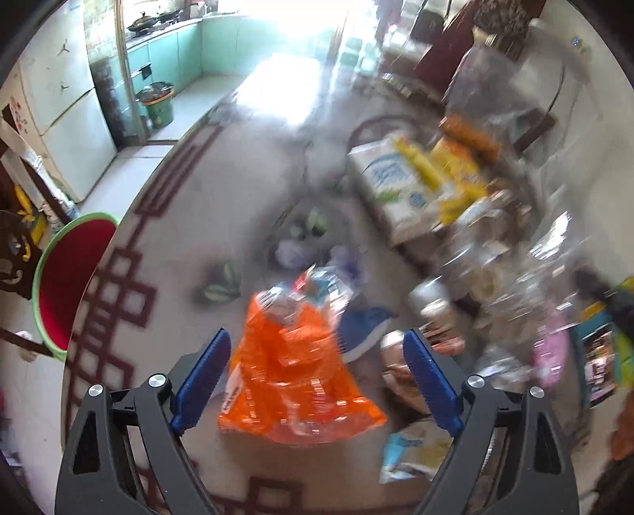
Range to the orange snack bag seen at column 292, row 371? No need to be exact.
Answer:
About 11 centimeters from the camera.
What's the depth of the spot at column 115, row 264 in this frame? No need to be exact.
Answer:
18 centimeters, roughly.
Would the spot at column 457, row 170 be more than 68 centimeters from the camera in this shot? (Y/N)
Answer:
N.
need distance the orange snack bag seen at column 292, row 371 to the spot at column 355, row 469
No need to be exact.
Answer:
Looks like 12 centimeters.
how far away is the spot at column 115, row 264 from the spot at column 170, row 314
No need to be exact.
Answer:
They're about 9 centimeters apart.
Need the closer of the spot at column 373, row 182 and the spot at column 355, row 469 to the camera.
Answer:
Pretty sure it's the spot at column 355, row 469.
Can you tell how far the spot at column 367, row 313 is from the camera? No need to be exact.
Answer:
The spot at column 367, row 313 sits about 21 centimeters away.
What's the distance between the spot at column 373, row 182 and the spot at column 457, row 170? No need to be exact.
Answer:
About 16 centimeters apart.
